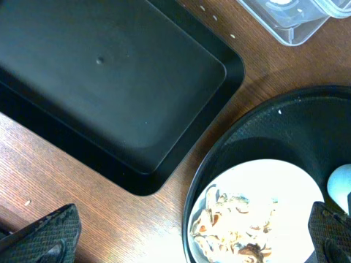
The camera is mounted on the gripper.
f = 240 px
lateral move to align with the shallow black tray at x=94, y=80:
11.6 cm to the left
